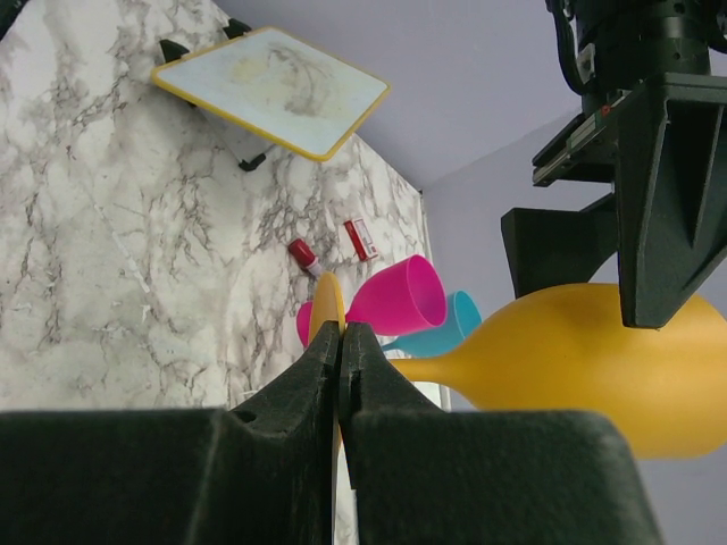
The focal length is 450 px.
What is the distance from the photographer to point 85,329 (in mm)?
355

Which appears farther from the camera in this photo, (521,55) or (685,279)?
(521,55)

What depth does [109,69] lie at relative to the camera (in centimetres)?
45.5

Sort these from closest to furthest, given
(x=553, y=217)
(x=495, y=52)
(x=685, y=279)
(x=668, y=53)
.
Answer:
(x=685, y=279), (x=668, y=53), (x=553, y=217), (x=495, y=52)

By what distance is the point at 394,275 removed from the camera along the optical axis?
0.477m

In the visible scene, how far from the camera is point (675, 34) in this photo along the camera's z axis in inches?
7.96

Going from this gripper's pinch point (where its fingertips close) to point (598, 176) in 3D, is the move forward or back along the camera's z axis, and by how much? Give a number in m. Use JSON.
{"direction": "forward", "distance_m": 0.094}

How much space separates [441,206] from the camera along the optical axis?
1.000 meters

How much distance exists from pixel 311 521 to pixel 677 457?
0.593 feet

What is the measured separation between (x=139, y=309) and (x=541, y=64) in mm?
759

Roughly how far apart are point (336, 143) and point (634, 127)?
14.76 inches

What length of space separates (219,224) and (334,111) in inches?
7.73

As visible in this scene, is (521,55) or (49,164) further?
(521,55)

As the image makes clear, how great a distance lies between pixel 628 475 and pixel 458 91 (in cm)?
88.5

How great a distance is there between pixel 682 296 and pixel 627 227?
0.101 feet

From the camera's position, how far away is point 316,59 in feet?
2.131

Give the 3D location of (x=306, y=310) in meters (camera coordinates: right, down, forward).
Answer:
(-0.075, 0.046, 0.568)

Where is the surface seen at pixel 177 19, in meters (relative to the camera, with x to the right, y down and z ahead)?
(-0.239, -0.325, 0.564)

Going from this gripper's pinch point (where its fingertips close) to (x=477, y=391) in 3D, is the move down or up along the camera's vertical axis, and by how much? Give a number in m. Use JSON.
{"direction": "down", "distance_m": 0.028}

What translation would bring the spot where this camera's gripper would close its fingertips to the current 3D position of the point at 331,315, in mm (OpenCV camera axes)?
(-5, -4, 7)

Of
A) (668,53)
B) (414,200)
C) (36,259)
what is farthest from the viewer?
(414,200)

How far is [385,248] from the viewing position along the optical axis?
0.795 metres

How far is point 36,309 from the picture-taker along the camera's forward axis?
333 millimetres

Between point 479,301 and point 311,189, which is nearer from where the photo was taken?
point 311,189

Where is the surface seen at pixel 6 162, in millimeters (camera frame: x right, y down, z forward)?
(-284, -88, 350)

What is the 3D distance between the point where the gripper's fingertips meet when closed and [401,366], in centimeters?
3.7

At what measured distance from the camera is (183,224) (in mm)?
465
